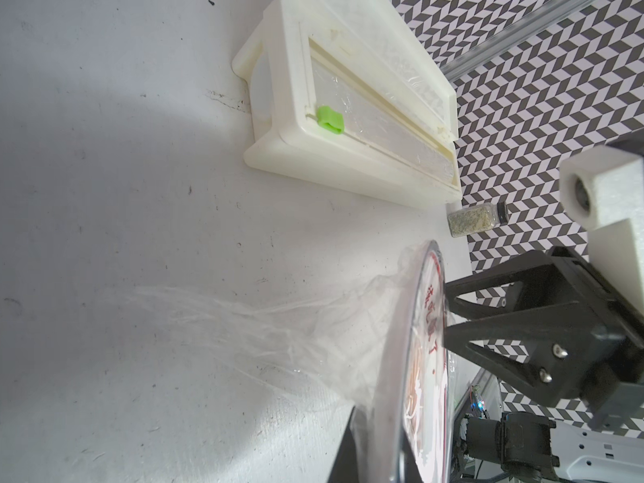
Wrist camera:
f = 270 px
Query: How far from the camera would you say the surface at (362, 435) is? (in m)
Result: 0.071 metres
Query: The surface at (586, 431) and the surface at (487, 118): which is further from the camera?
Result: the surface at (487, 118)
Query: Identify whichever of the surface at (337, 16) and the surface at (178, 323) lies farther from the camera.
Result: the surface at (337, 16)
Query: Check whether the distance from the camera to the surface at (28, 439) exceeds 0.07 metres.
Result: yes
